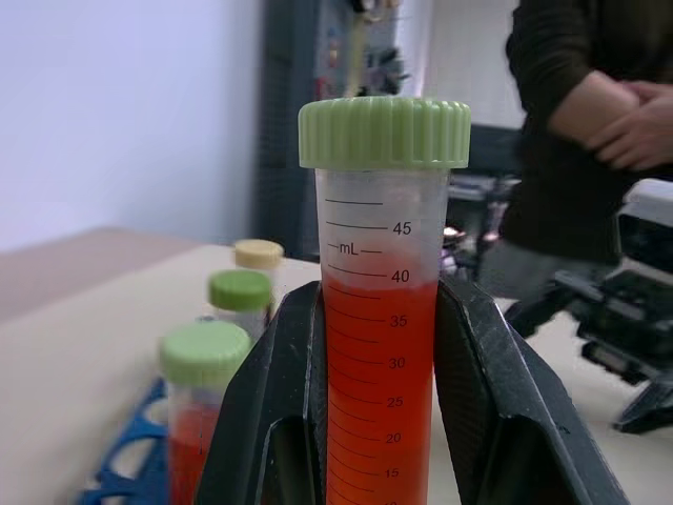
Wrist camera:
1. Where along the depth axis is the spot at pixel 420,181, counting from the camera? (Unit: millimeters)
Around 75 mm.
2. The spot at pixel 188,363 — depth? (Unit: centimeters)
Estimated at 14.9 cm.
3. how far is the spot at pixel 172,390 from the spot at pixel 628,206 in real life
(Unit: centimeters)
That's roughly 24.8 cm.
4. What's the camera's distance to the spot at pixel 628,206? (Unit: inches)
Depth: 9.1 in.
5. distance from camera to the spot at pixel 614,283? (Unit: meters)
About 0.248 m from the camera.
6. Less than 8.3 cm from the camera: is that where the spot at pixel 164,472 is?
no
